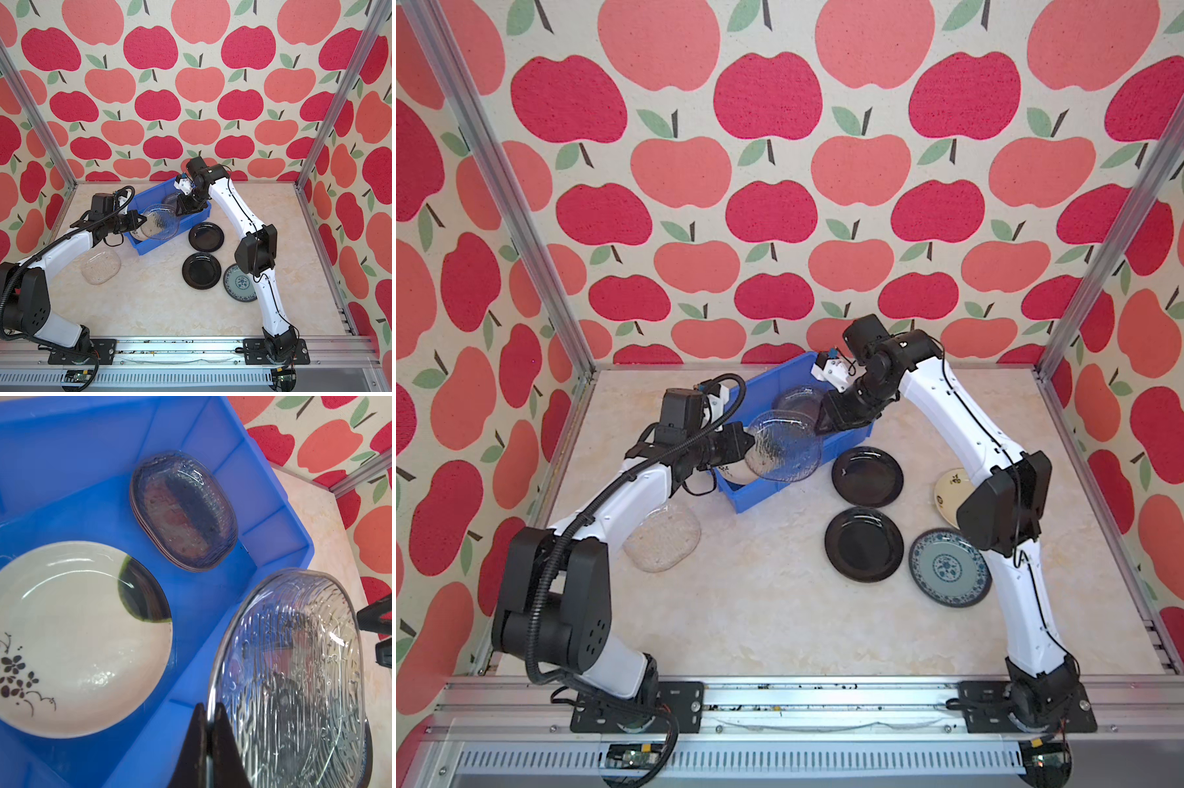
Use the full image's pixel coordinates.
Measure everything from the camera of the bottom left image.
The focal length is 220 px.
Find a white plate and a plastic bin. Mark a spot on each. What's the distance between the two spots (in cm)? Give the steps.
White plate: at (68, 640), depth ≈ 19.0 cm
Plastic bin: at (68, 446), depth ≈ 17.4 cm
Difference across the image ≈ 14.8 cm
Depth difference = 19.0 − 17.4 = 1.6 cm
Straight-line distance = √(difference across the image² + depth difference²) = √(14.8² + 1.6²) = 14.9 cm
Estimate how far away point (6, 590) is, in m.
0.17
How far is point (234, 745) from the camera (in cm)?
6.9
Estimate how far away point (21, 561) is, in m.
0.17
